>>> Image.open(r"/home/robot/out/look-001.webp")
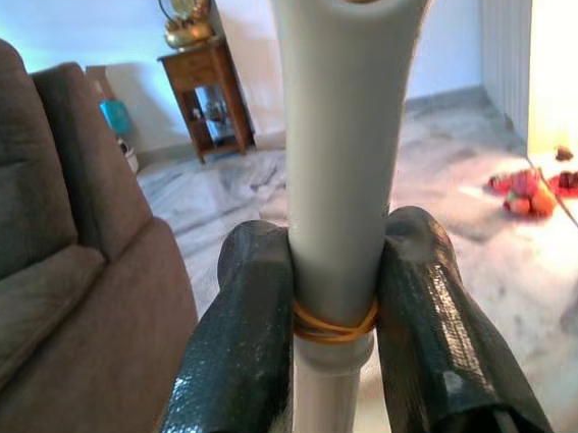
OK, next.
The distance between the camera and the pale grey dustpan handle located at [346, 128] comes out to 66mm.
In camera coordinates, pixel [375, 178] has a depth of 72mm.
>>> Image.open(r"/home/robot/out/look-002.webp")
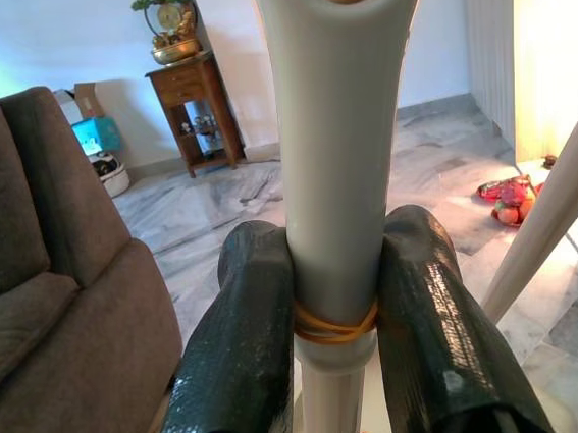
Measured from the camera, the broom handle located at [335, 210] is 75mm away.
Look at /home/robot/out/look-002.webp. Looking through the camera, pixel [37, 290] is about 745mm away.
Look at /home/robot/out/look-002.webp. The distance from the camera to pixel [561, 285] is 1053mm.
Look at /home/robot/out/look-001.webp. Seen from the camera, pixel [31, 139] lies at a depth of 739mm.
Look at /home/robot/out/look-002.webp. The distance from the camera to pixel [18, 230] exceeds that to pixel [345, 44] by 685mm.
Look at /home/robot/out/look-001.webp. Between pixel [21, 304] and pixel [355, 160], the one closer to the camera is pixel [355, 160].
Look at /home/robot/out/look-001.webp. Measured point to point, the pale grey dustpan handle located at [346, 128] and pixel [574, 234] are 1398mm apart.
